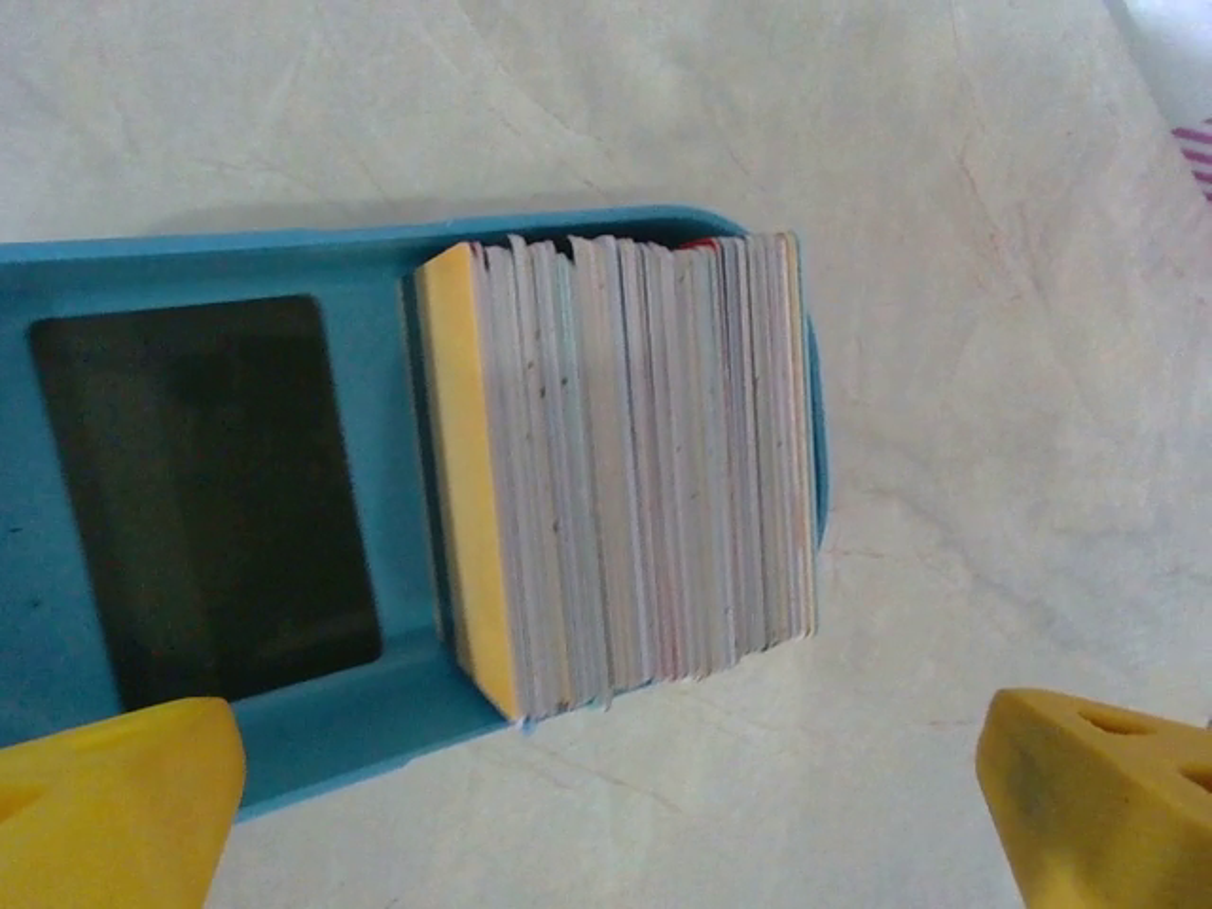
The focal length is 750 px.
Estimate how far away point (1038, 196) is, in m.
0.27
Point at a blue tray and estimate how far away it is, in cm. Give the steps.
Pixel: (343, 728)
Endpoints: (356, 230), (388, 768)
Size in the image = √((388 − 356)² + (768 − 230)²) = 539 px
Real size ≈ 10.0 cm
Depth = focal length × real size ÷ size in the image = 750 × 10.0 ÷ 539 = 13.9 cm
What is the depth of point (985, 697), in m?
0.28
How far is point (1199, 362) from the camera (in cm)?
31.6
